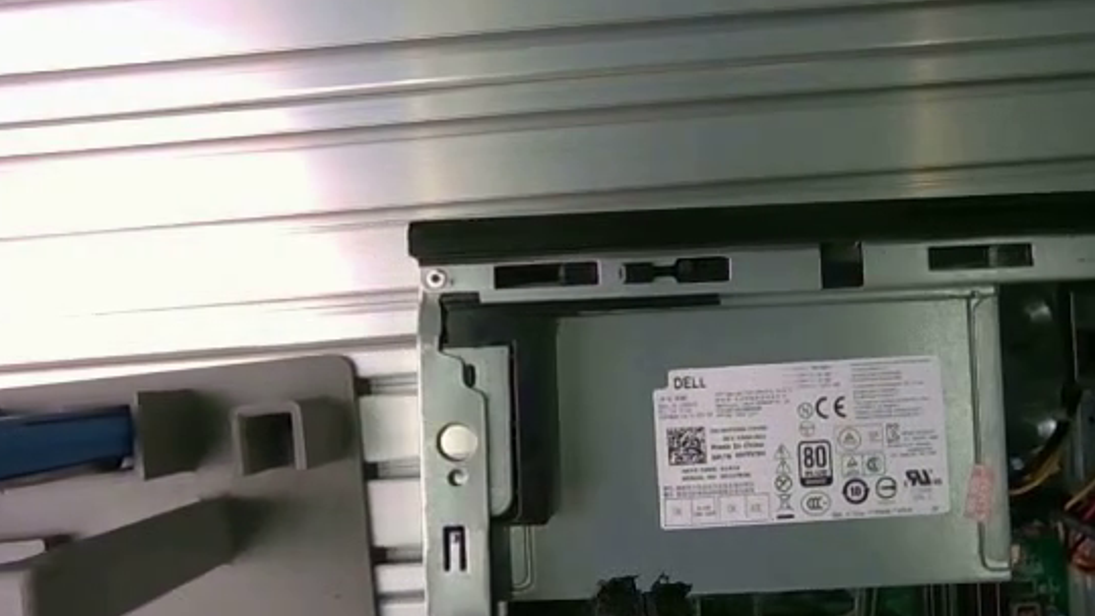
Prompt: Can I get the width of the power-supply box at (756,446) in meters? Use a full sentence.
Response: The estimated width of the power-supply box at (756,446) is 0.08 metres.

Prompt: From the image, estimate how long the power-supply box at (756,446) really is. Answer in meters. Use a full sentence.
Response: At its longest, the power-supply box at (756,446) measures roughly 0.12 metres.

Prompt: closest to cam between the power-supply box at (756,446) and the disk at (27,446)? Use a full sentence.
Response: Weighing the power-supply box at (756,446) against the disk at (27,446) for camera distance, the nearer is the power-supply box.

